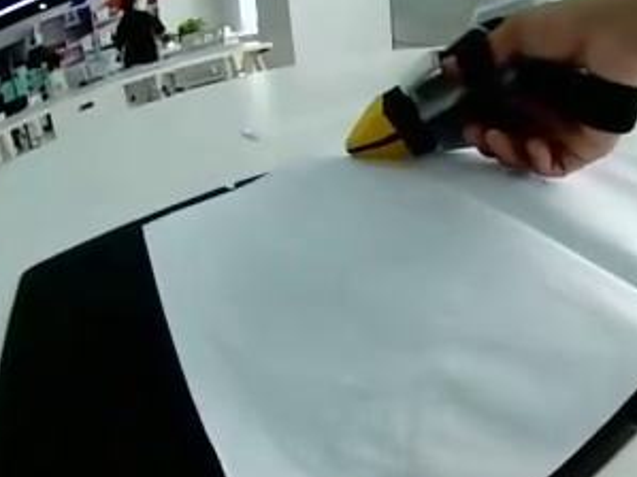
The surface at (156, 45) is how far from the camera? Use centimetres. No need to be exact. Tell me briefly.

406 centimeters, roughly.

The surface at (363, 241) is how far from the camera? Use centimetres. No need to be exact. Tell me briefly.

24 centimeters, roughly.

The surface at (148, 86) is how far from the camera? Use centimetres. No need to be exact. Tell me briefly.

395 centimeters, roughly.

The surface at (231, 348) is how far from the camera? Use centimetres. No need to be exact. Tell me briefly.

19 centimeters, roughly.

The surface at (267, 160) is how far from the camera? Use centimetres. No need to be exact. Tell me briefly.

41 centimeters, roughly.

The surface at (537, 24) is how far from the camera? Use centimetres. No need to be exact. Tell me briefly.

23 centimeters, roughly.

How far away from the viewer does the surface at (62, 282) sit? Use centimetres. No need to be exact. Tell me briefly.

Around 28 centimeters.

